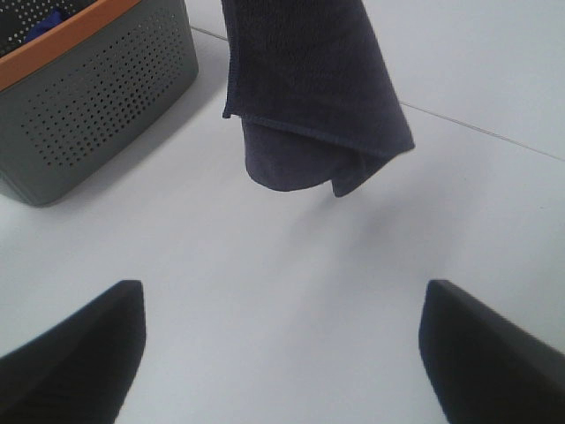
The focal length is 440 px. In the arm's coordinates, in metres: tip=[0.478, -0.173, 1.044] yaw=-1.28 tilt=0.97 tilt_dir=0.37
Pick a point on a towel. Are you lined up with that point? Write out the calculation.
Towel: at (354, 124)
Where the gripper would land if lowered vertically: below the image
Error right in the image ≈ 0.043 m
Error up in the image ≈ 0.190 m
Image right, in the arm's axes = (cos(yaw), sin(yaw)) = (cos(-1.28), sin(-1.28)) = (0.287, -0.958)
Image up, in the arm's axes = (-sin(yaw), cos(yaw)) = (0.958, 0.287)
Move = error right × image right + error up × image up = 0.043 × (0.287, -0.958) + 0.190 × (0.958, 0.287) = (0.194, 0.013) m
Goal = tip + move = (0.478, -0.173) + (0.194, 0.013) = (0.672, -0.160) m
Distance to move = √(0.194² + 0.013²) = 0.194 m
Lined up (within 0.02 m)? 0.194 ≥ 0.02, so no
